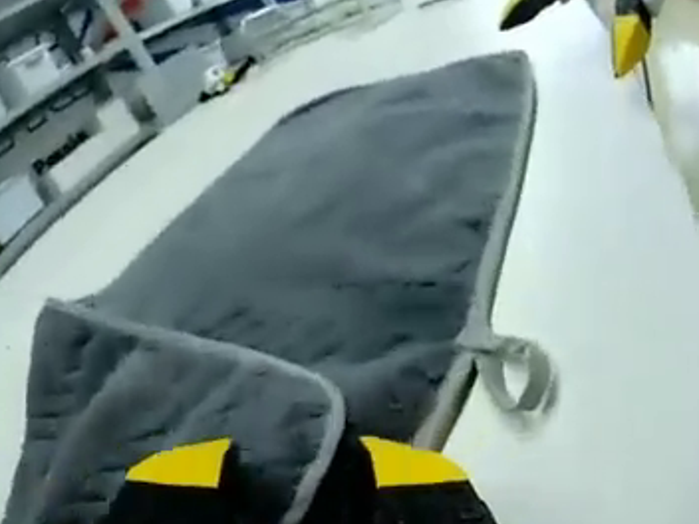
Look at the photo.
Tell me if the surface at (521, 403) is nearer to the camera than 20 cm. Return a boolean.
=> true
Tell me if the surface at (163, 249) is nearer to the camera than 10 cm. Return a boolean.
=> false
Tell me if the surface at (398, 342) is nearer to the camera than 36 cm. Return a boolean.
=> true
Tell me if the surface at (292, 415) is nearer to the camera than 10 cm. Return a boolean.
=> false
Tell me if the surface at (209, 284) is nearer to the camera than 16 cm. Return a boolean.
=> false
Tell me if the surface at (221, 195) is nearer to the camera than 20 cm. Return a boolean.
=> false
